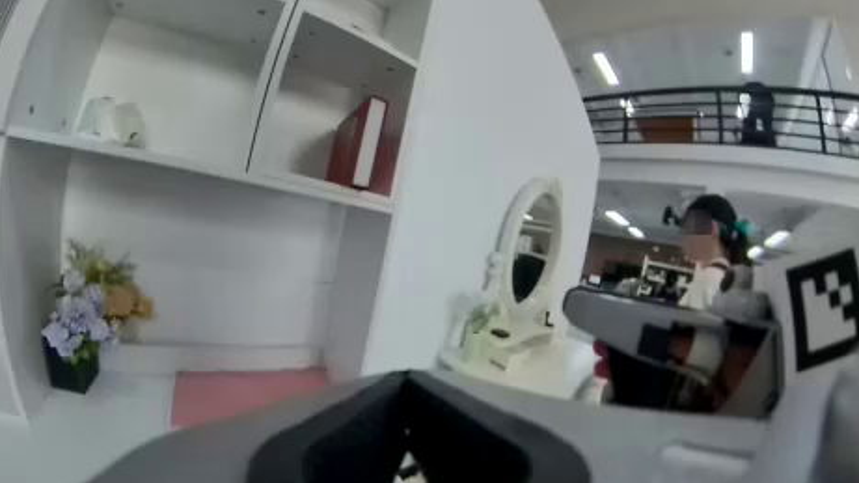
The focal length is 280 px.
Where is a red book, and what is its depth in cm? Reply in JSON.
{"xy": [356, 138], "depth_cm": 49.5}
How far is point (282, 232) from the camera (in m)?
0.689
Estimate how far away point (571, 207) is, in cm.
153.7
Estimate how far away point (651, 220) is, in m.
4.115
